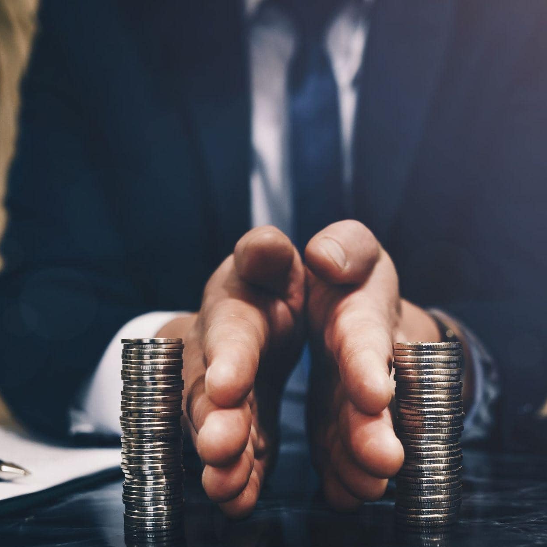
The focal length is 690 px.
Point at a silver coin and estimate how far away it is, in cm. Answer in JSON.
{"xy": [426, 391], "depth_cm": 23.8}
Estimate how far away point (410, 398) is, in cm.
24.2
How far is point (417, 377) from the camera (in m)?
0.240
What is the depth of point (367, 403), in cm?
22.8
